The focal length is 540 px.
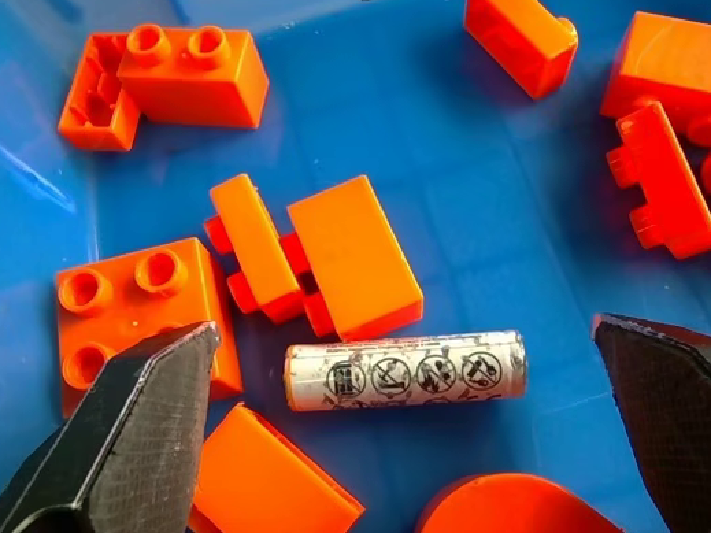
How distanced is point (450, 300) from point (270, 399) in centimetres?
4.5

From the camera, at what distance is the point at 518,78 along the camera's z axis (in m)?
0.14

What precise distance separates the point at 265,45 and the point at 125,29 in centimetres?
3.6

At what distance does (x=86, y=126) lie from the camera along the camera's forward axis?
0.13 m

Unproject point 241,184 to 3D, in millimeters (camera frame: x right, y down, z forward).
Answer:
(-25, -18, 120)

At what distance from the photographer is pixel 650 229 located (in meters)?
0.12

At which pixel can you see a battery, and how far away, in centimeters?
(404, 372), 10.4 centimeters

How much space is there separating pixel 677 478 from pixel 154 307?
9.4cm

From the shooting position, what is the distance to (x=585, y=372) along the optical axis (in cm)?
11.2

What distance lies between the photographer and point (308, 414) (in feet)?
0.37

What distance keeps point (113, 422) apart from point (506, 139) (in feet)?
0.36

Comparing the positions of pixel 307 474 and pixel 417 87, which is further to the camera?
pixel 417 87

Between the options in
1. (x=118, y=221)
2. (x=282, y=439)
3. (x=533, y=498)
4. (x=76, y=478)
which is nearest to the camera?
(x=76, y=478)

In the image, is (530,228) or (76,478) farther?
(530,228)

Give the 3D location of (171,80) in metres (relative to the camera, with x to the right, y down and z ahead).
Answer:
(-0.043, -0.044, 0.129)

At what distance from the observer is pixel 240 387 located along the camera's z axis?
0.12 m

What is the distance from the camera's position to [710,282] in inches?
4.56

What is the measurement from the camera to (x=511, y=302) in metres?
0.12
